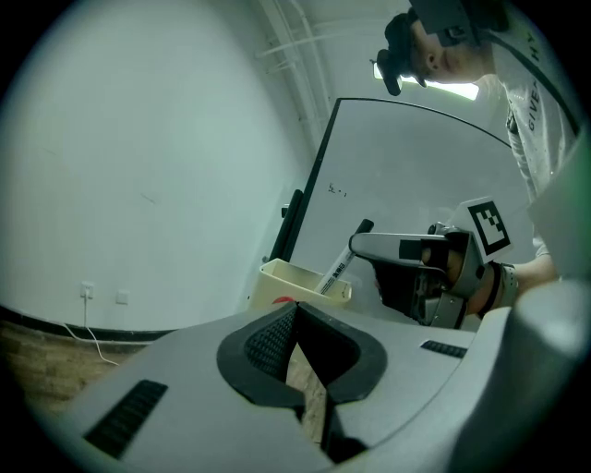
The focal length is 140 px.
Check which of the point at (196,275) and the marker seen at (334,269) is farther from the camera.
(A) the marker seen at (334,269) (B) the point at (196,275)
B
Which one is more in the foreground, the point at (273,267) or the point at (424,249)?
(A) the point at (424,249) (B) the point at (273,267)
A
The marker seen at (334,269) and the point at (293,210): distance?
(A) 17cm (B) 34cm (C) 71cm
A
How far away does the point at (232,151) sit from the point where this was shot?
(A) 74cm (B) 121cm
B
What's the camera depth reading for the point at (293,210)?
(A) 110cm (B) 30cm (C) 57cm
B
